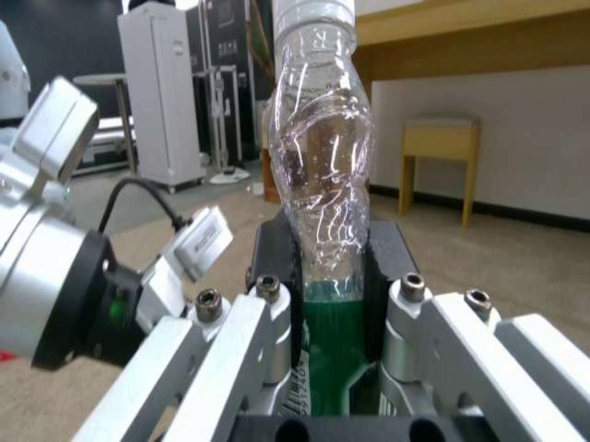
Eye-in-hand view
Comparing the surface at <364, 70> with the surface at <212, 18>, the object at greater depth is the surface at <212, 18>.
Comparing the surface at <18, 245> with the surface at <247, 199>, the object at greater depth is the surface at <247, 199>.
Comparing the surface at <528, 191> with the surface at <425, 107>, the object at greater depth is the surface at <425, 107>.
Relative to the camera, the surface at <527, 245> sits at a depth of 4.3ft.
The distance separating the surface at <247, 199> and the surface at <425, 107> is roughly 4.1ft.
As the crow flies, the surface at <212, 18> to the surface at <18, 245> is 12.2ft.
